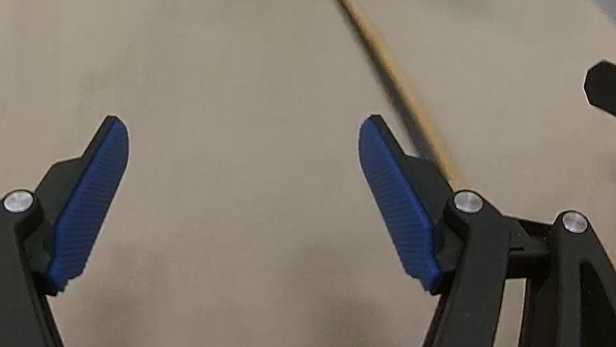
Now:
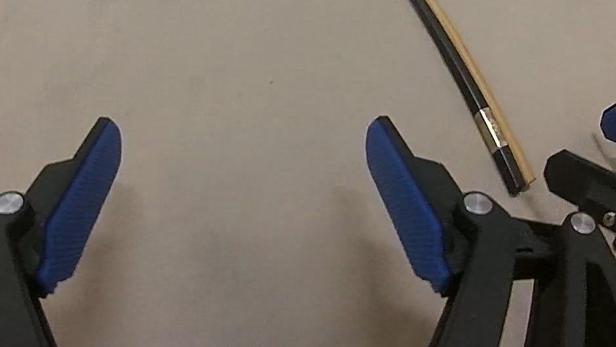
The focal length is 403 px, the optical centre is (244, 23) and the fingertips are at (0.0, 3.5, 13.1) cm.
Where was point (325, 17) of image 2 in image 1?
[298, 106]
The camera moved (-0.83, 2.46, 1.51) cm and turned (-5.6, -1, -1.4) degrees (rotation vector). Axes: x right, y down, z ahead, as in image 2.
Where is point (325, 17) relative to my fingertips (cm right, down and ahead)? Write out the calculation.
Same point in image 1: (298, 106)
Lens distortion: small
Without the rotation = (298, 106) rotated by (5.6, 1, 1.4) degrees = (303, 67)
Shift in y = 67 − 17 = 50 px
Pixels from centre = 67 − 23 = 44 px
Depth = (focal length × move down − pixels from centre × move ahead) / shift = (403 × 2.46 − 44 × 1.51) / 50 = (991.38 − 66.44) / 50 = 924.94 / 50 = 18.5 cm
Right of the camera = (x − centre x) × depth / focal length = (325 − 244) × 18.5 / 403 = 3.7 cm
Down from the camera = (y − centre y) × depth / focal length = (17 − 23) × 18.5 / 403 = -0.3 cm
Offset = (right, down, depth) − fingertips = (3.7, -0.3, 18.5) − (0.0, 3.5, 13.1) = (3.7, -3.8, 5.4) cm
Between the fingers? no
